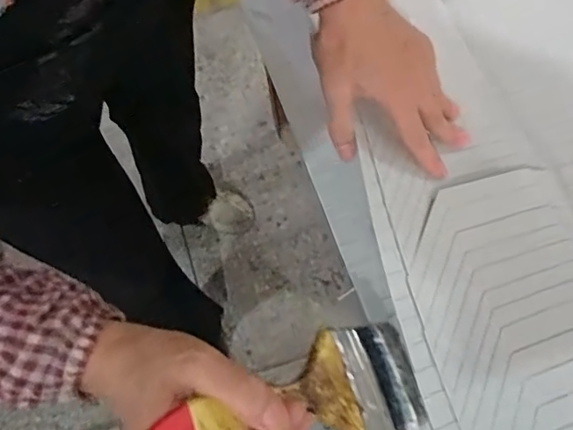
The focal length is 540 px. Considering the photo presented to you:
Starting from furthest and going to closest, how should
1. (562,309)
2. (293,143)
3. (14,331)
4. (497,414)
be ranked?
(293,143)
(562,309)
(497,414)
(14,331)

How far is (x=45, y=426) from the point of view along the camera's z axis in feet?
3.654

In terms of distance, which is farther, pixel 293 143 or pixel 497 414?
pixel 293 143

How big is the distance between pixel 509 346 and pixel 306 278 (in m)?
0.839

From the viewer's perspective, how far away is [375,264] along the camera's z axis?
16.89 inches

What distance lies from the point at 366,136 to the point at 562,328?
196mm

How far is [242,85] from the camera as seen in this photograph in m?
1.433

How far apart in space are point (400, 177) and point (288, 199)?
881 millimetres

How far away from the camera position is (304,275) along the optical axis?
1.209 m

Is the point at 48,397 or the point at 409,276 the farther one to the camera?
the point at 409,276

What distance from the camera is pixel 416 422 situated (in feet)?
1.154

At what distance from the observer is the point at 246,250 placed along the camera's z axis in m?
1.238

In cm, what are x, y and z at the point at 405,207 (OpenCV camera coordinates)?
(8.9, -0.5, 39.7)

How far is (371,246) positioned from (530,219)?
12.7 cm

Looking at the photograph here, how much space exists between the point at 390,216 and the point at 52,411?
0.999 meters

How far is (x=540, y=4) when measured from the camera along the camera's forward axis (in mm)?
547

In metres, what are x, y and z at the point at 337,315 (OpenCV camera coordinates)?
(0.110, 0.215, 1.167)

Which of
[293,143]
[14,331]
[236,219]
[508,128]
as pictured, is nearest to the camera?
[14,331]

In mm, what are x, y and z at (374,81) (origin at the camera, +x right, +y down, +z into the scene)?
(62, -93, 373)

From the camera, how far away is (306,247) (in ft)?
4.046

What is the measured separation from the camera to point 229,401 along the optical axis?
0.265 metres

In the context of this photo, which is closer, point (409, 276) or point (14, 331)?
point (14, 331)

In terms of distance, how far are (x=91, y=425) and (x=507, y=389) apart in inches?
38.02
